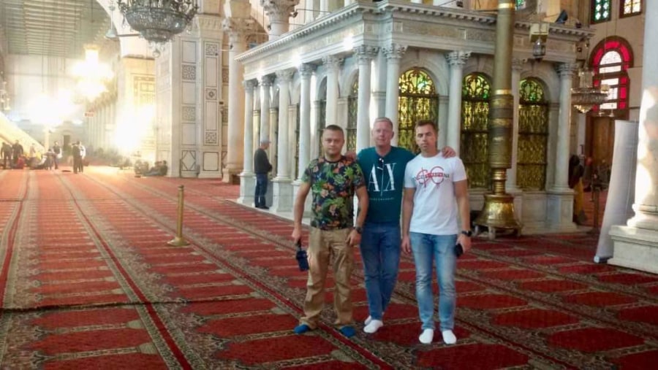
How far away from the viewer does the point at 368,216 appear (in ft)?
13.2

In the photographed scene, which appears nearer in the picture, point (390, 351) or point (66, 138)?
point (390, 351)

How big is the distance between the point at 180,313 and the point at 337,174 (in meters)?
1.58

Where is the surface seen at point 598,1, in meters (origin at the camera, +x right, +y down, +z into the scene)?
(9.06, -6.17, 21.55)

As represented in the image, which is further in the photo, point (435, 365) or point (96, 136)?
point (96, 136)

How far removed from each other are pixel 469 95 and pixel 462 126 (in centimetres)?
47

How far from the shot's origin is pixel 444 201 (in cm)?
382

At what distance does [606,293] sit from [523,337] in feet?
6.00

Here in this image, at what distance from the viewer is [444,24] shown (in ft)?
29.5

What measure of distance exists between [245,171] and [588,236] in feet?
22.8

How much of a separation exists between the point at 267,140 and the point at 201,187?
6.50 metres

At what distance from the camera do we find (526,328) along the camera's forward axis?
4340mm

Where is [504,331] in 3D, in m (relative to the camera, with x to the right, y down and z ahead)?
(1.16, 0.97, 4.24)

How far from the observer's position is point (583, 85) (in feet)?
48.0

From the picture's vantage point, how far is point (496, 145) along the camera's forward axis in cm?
877

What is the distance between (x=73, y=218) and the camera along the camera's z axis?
9.98m

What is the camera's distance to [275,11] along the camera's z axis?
43.3ft

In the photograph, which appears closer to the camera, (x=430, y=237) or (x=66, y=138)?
(x=430, y=237)

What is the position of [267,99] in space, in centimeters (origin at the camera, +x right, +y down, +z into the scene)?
(-120, -168, 1259)

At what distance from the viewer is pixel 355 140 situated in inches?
389

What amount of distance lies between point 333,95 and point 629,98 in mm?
14148

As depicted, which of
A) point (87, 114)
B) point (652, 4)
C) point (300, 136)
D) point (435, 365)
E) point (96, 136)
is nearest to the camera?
point (435, 365)

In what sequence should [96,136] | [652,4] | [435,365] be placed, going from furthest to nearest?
[96,136] > [652,4] > [435,365]
